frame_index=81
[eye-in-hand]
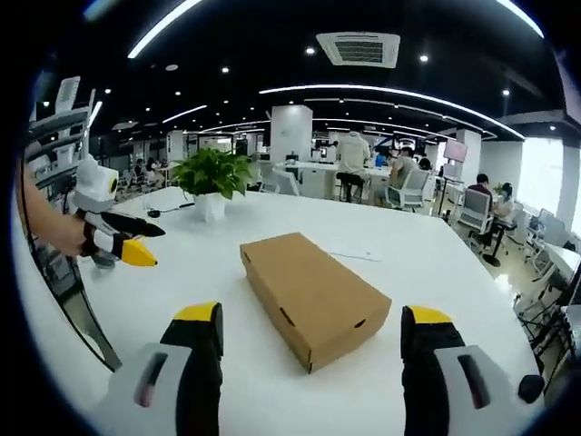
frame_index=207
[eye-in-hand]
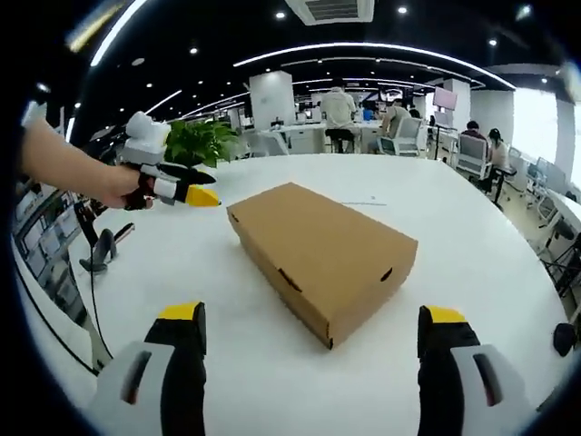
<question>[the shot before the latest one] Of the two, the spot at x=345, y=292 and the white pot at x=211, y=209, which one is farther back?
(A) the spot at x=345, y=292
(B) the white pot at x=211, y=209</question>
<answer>B</answer>
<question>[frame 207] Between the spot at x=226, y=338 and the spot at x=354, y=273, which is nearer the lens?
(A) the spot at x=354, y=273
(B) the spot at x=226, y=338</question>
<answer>A</answer>
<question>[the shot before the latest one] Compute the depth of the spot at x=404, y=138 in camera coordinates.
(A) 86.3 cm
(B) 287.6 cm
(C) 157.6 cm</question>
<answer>B</answer>
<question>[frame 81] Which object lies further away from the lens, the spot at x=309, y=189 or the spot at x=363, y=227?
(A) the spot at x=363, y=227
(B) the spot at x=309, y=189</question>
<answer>B</answer>
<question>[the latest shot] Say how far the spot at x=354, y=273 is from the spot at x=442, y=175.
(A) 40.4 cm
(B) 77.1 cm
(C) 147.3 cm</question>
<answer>B</answer>
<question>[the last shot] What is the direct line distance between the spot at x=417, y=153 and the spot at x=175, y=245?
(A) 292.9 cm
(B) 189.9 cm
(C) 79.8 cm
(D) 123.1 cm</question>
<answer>A</answer>
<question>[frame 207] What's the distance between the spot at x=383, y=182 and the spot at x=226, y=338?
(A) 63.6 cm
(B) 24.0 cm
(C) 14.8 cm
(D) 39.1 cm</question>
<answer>A</answer>
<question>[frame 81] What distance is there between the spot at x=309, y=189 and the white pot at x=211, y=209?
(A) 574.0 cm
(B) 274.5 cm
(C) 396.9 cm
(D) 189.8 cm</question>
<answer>B</answer>
